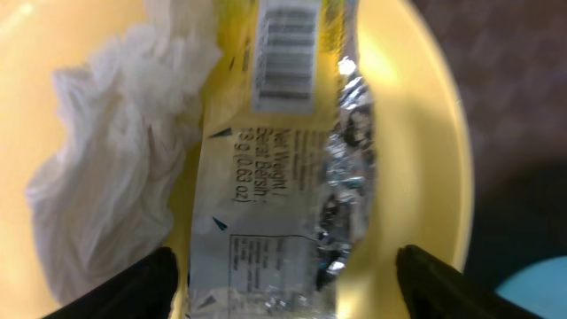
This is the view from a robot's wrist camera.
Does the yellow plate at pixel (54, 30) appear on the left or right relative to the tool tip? With the gripper as reference, the yellow plate at pixel (54, 30) sits to the left.
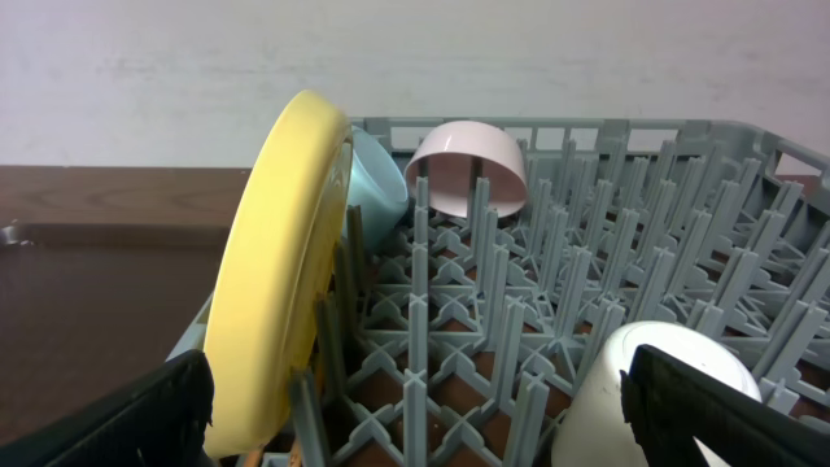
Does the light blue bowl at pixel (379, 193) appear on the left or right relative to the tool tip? With the gripper as reference, the light blue bowl at pixel (379, 193) sits to the left.
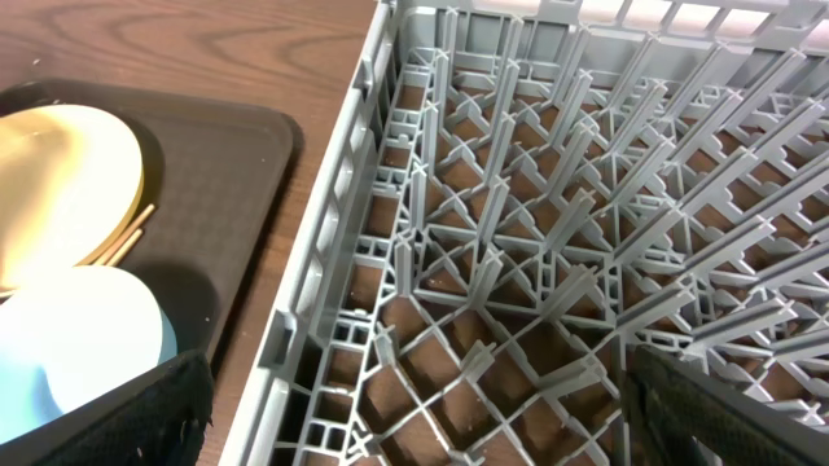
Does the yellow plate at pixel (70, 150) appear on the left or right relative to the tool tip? With the gripper as reference, the yellow plate at pixel (70, 150) sits to the left.
